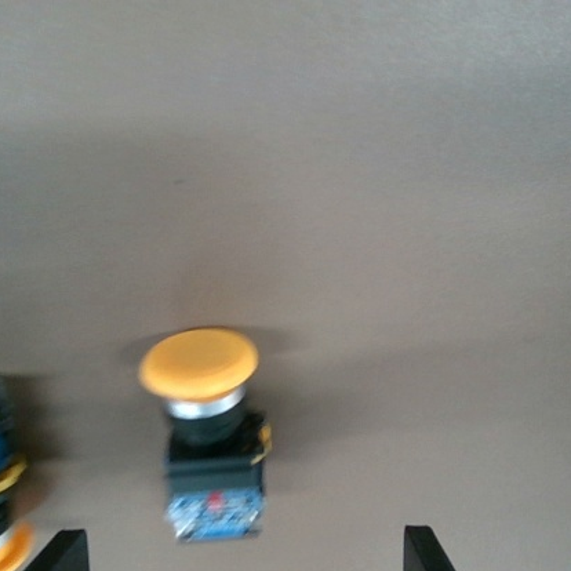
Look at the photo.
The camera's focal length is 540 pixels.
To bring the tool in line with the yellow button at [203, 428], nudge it left.
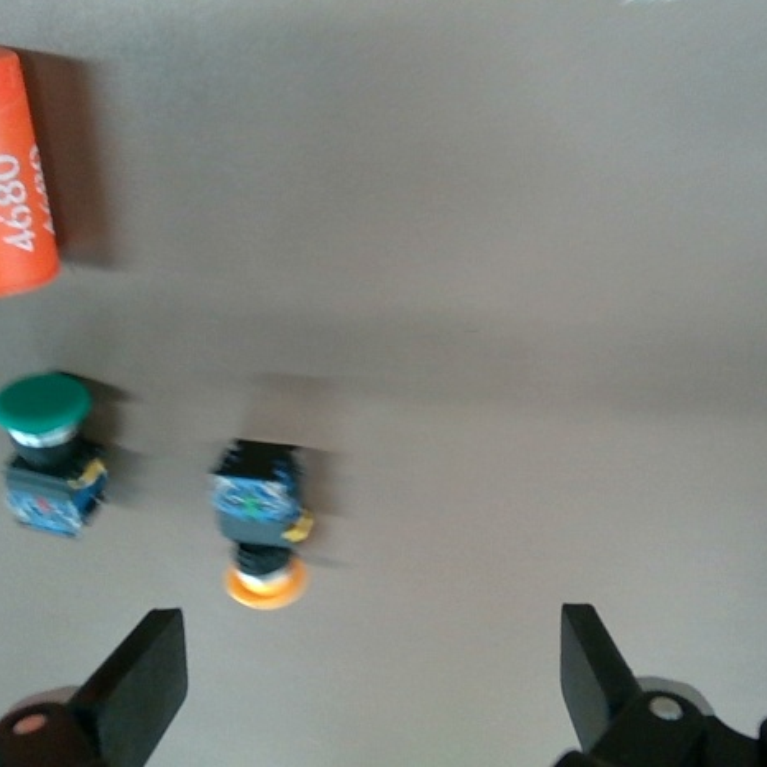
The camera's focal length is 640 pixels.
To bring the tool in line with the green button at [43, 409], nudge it left.
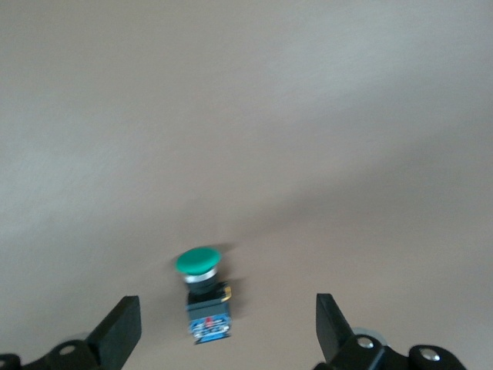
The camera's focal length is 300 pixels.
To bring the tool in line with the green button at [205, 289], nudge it left.
